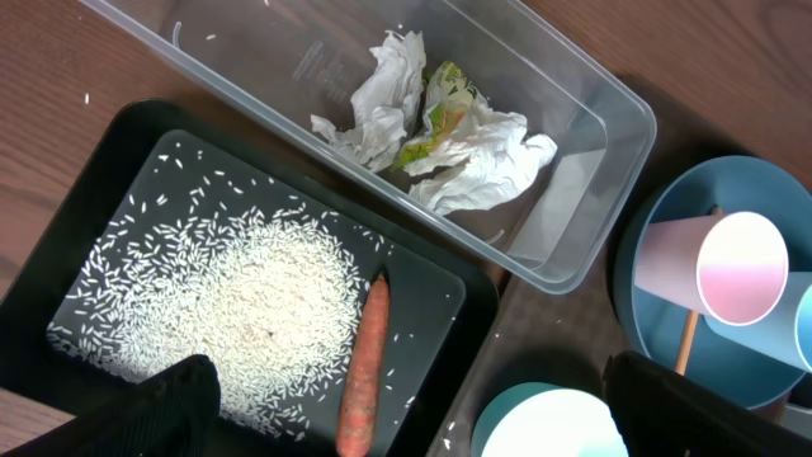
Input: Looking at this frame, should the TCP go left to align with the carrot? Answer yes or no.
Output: yes
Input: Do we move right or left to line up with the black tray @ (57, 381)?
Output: left
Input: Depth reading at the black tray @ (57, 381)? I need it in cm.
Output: 25.6cm
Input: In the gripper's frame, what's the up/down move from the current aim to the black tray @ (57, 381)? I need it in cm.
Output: 12.6cm down
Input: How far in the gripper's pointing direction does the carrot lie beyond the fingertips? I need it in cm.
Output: 13.2cm
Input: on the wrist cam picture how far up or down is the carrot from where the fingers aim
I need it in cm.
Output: 16.0cm down
